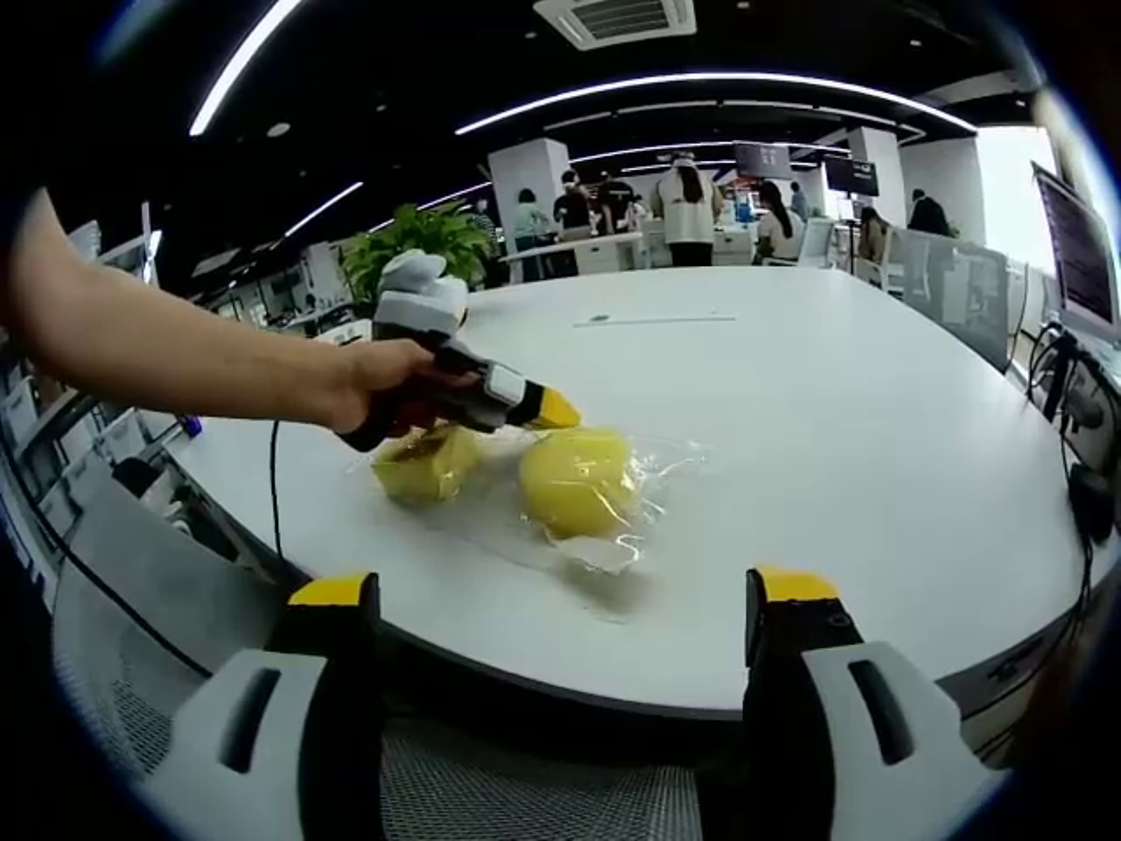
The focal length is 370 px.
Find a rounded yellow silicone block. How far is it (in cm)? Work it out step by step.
Location: (578, 482)
Endpoints: (523, 488), (633, 478)
Size in pixels = sqrt((633 - 523)^2 + (488 - 478)^2) = 110 px
Real size: about 7.1 cm
Distance = focal length * real size / size in pixels = 370 * 7.1 / 110 = 23.9 cm
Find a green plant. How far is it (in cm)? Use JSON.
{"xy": [442, 232], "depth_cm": 75.6}
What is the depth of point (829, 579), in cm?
15.2
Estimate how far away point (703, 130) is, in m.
4.629
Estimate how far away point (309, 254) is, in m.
4.891
